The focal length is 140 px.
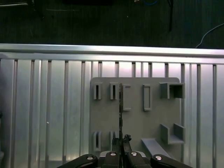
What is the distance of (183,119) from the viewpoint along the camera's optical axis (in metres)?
0.33

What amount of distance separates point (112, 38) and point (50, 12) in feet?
1.76

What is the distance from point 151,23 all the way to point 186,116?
1006mm

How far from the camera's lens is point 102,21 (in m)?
1.12

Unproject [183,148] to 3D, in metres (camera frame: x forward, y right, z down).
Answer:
(0.327, 0.171, 0.150)

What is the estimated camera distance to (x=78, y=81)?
323mm

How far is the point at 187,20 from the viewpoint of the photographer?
3.802 feet

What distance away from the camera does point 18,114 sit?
1.044 feet

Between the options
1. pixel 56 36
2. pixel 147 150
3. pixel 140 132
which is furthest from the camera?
pixel 56 36

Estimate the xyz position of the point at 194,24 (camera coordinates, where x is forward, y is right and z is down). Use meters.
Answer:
(1.161, 0.698, -0.518)

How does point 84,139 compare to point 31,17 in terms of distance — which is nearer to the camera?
point 84,139

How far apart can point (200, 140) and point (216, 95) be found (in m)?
0.11

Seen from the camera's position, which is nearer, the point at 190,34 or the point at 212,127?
the point at 212,127

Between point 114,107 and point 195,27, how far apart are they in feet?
4.01

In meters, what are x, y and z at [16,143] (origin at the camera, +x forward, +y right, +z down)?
(0.317, -0.221, 0.134)

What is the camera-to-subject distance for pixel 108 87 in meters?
0.32

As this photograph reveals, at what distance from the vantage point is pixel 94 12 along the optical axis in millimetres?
1117

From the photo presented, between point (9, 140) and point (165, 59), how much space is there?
1.354 ft

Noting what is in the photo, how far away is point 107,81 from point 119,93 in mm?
42

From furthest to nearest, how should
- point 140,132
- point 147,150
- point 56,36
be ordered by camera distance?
point 56,36
point 140,132
point 147,150

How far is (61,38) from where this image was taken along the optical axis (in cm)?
110.2

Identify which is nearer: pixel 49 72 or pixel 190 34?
pixel 49 72

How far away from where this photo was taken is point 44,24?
1.10 meters
